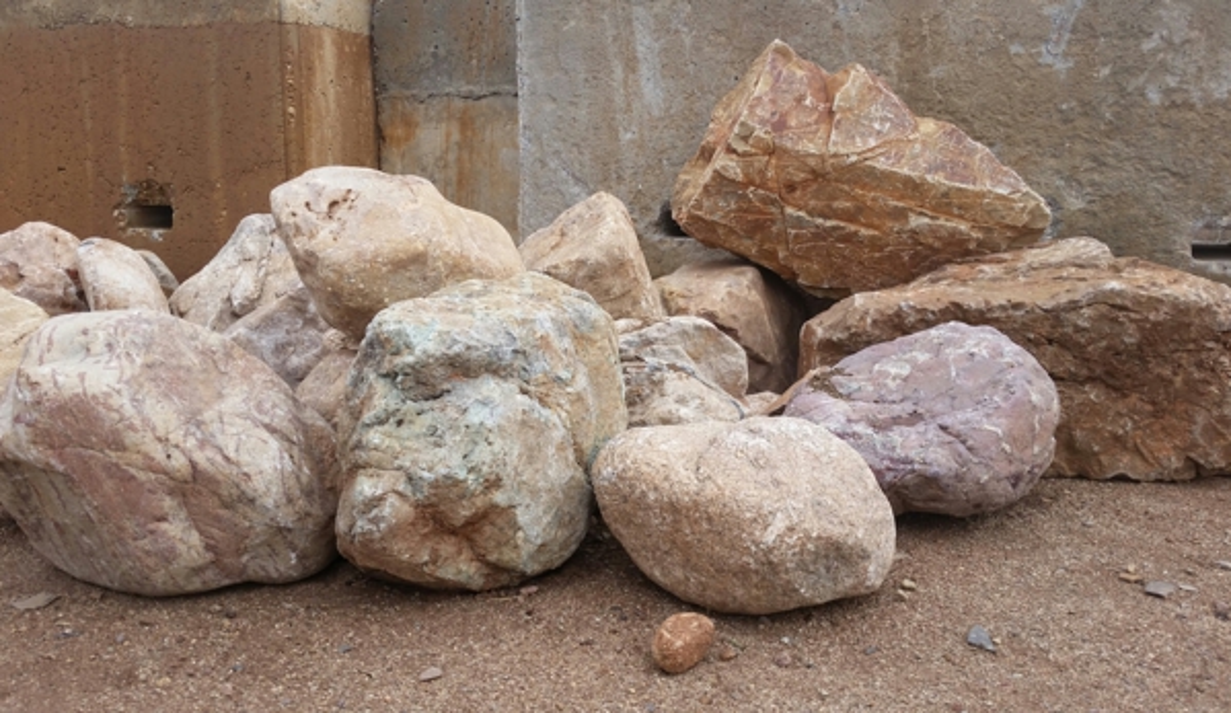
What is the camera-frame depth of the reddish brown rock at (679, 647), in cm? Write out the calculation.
Edge pixels: (650, 643), (714, 643)
True size across the line of sight ≈ 11.9 cm
Apparent size = 714 - 650 = 64 px
Focal length ≈ 1150 px
Depth = focal length × true size / apparent size = 1150 × 11.9 / 64 = 213.8 cm
